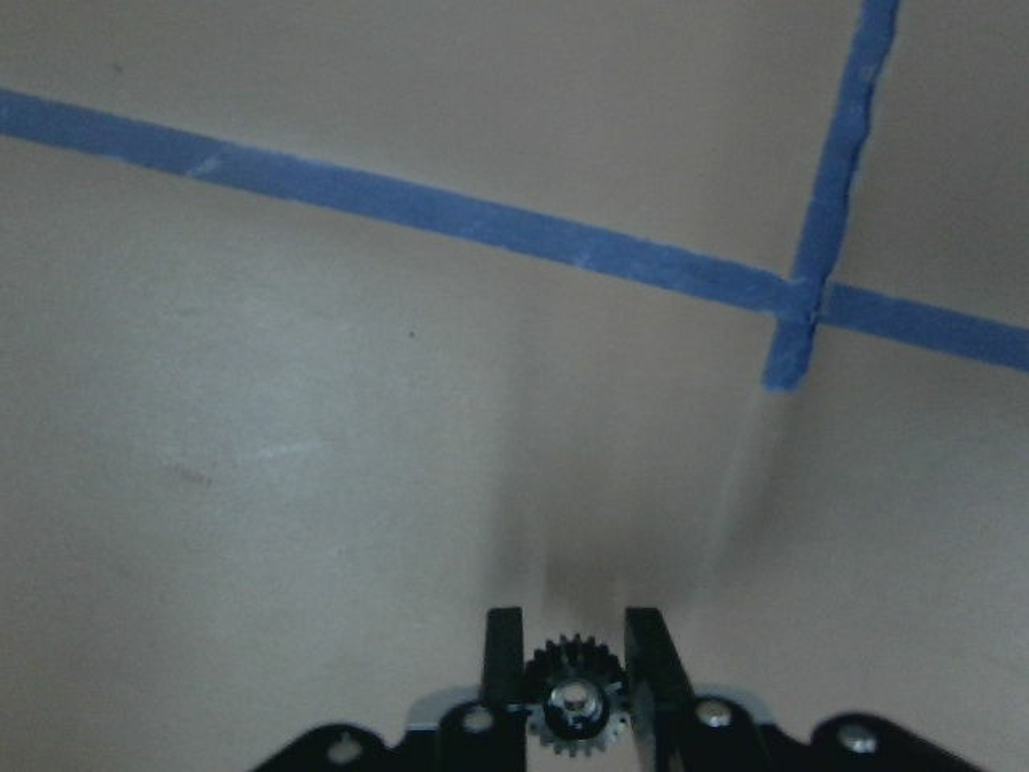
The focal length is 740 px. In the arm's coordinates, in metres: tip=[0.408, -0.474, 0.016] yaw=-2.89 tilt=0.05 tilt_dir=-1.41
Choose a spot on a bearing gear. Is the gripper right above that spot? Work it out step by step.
Bearing gear: pixel (573, 676)
Going straight down, the gripper lands at: (574, 660)
Error right in the picture ~ 0.000 m
Error up in the picture ~ 0.002 m
Picture right, in the arm's axes = (cos(yaw), sin(yaw)) = (cos(-2.89), sin(-2.89)) = (-0.969, -0.249)
Picture up, in the arm's axes = (-sin(yaw), cos(yaw)) = (0.249, -0.969)
Move = error right * picture right + error up * picture up = 0.000 * (-0.969, -0.249) + 0.002 * (0.249, -0.969) = (0.000, -0.002) m
New position = tip + move = (0.408, -0.474) + (0.000, -0.002) = (0.408, -0.476) m
Distance to move = sqrt(0.000**2 + (-0.002)**2) = 0.002 m
Lined up (within 0.02 m)? 0.002 < 0.02, so yes
